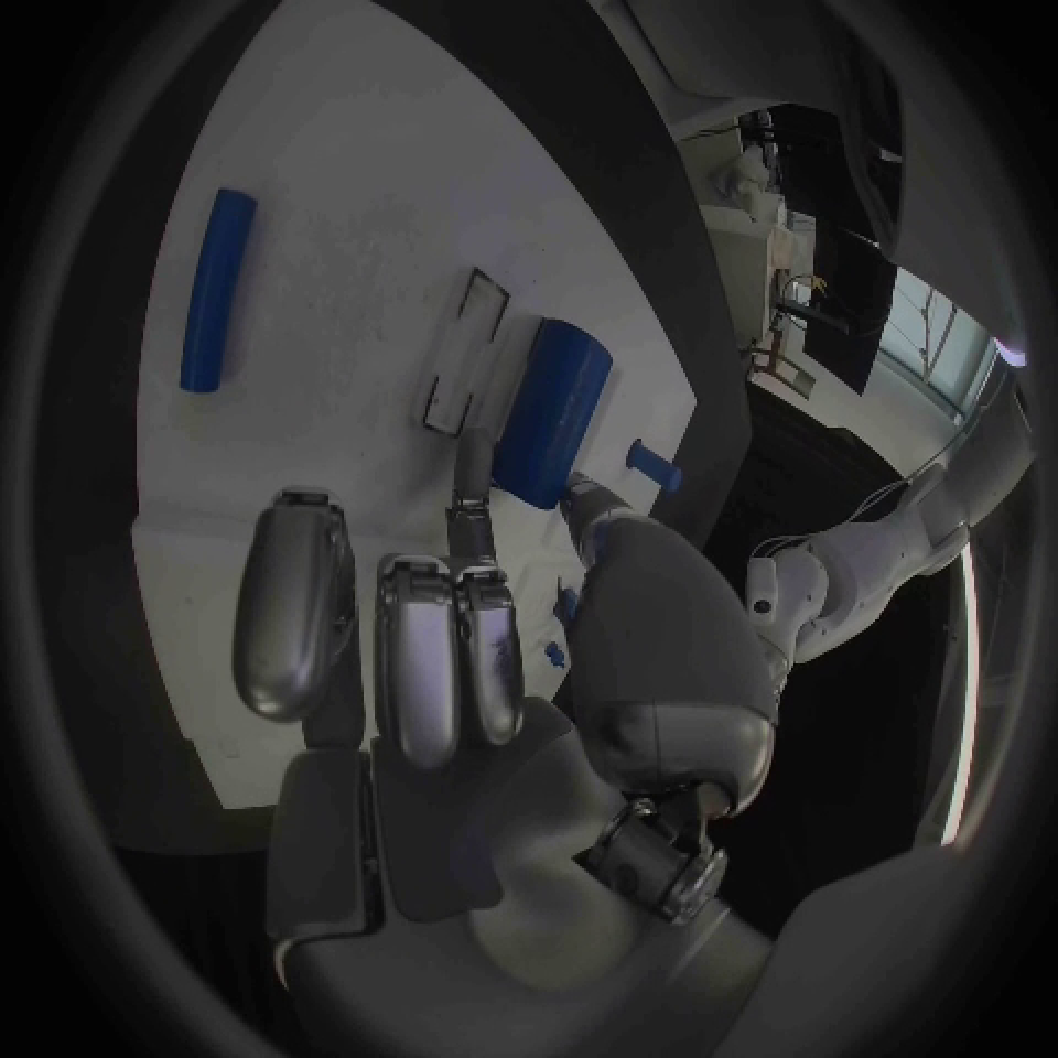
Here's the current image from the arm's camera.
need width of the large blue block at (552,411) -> ~1.3 in
